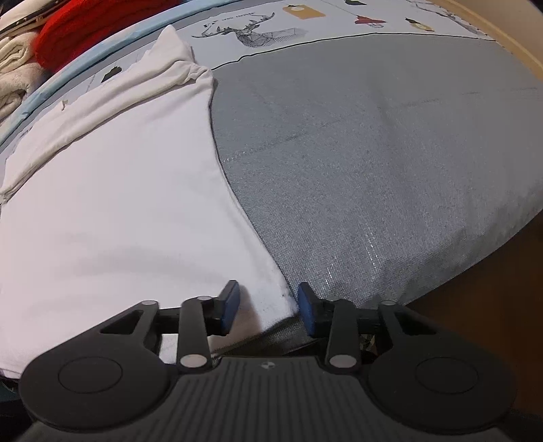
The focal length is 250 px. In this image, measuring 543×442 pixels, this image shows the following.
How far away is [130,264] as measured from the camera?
20.2 cm

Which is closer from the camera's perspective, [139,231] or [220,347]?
[220,347]

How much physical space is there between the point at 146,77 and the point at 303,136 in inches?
10.97

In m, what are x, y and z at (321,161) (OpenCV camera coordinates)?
(0.047, -0.060, 0.220)

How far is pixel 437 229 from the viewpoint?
0.584ft

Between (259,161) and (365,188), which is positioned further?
(259,161)

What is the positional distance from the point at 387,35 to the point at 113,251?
53.9 centimetres

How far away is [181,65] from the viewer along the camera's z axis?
0.992 feet

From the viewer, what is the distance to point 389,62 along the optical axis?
11.31 inches

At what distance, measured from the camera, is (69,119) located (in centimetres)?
32.5

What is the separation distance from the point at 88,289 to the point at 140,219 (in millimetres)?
90

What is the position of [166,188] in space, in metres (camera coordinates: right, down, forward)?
(-0.100, -0.039, 0.231)

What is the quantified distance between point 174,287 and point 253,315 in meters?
0.07

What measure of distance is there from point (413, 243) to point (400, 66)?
280 millimetres

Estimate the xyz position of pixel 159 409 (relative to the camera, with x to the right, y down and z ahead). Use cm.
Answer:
(-2.3, 3.7, 3.9)

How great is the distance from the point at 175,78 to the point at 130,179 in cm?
17.1

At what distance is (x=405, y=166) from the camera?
20.7 centimetres

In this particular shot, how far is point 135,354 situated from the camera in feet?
0.18

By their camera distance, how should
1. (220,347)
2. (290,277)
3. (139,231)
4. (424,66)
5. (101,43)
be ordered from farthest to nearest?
(101,43) > (424,66) > (139,231) > (290,277) > (220,347)

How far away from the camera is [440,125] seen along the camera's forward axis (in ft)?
0.74

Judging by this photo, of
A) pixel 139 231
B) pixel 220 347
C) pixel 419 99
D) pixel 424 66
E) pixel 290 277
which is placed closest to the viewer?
pixel 220 347

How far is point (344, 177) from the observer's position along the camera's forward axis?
210 millimetres

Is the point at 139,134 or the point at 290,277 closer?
the point at 290,277
